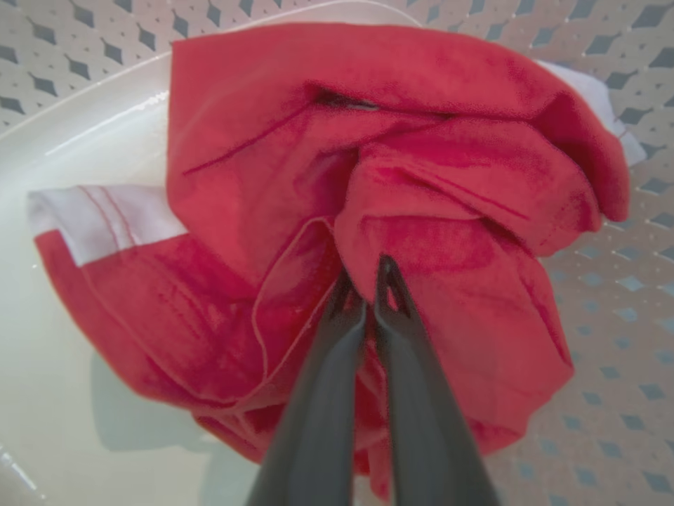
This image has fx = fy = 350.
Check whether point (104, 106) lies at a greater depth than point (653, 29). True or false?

True.

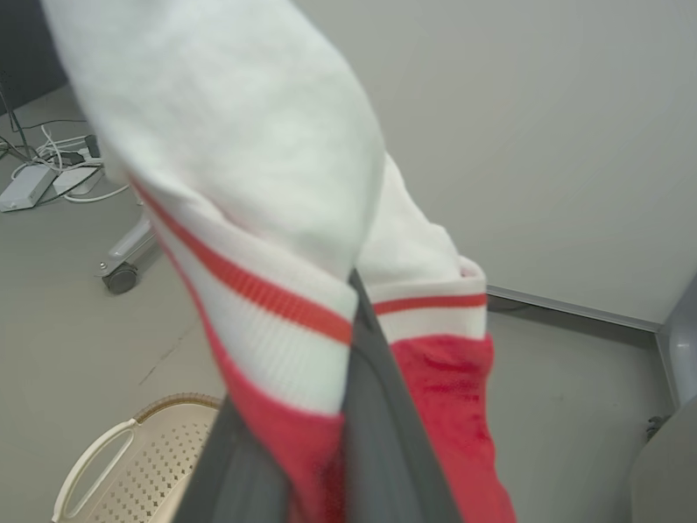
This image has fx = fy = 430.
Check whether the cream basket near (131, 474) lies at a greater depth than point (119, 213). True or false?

False.

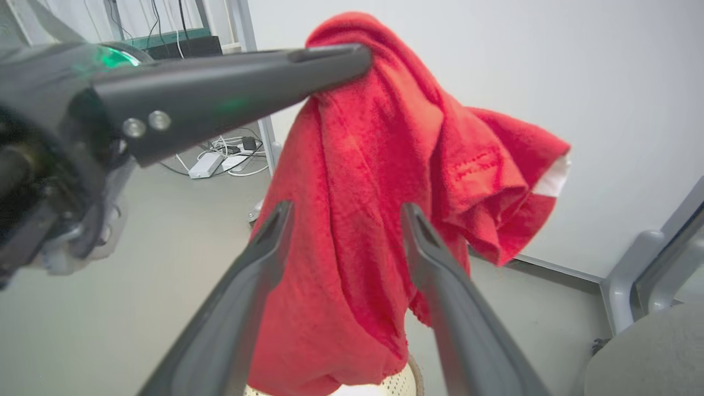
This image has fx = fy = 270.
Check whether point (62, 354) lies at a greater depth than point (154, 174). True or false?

False.

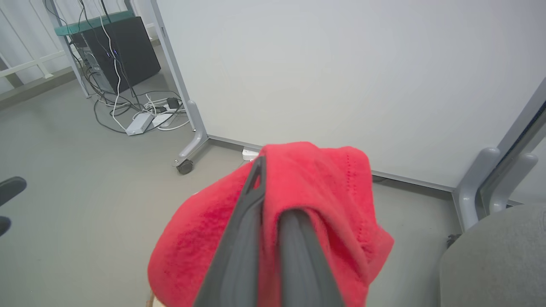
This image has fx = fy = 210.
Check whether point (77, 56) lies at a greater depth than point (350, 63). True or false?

True.

